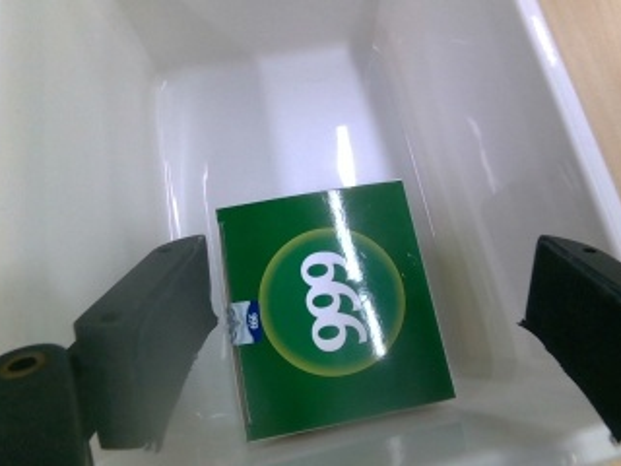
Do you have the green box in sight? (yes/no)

yes

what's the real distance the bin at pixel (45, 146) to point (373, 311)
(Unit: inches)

~5.1 in

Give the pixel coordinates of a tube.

I can't tell, because I don't see any tube.

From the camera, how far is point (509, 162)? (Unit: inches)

6.4 in from the camera.

